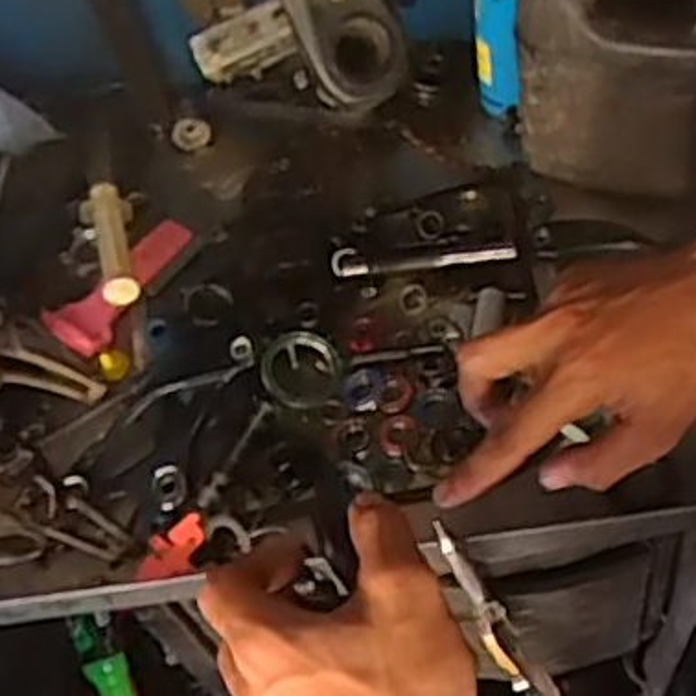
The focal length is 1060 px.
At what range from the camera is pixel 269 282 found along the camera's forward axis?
0.751 metres

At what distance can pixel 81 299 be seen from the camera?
78.8 cm

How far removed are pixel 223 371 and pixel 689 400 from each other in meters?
0.315

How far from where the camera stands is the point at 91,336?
76.0cm

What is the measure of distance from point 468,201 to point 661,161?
14.6cm

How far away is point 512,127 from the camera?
31.81 inches

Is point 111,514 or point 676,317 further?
point 111,514

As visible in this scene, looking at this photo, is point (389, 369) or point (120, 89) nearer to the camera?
point (389, 369)

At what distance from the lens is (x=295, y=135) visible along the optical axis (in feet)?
2.768

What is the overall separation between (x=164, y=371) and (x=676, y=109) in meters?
0.373

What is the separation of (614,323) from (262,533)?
278 mm

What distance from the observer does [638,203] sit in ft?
2.469

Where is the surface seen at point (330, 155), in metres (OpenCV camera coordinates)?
(-0.013, -0.150, 0.830)

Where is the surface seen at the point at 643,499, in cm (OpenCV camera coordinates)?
(17.2, 8.8, 60.0)

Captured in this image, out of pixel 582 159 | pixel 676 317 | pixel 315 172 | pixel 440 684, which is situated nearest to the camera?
pixel 440 684

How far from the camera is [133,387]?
717 mm

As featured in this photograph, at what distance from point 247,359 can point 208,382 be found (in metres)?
0.029

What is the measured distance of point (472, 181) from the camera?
80.0 centimetres

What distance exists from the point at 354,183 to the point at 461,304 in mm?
162

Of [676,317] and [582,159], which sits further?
[582,159]

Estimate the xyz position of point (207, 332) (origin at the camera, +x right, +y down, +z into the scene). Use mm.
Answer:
(-95, -11, 732)

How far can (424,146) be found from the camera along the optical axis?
32.49 inches

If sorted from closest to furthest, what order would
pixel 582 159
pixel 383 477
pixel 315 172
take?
pixel 383 477
pixel 582 159
pixel 315 172
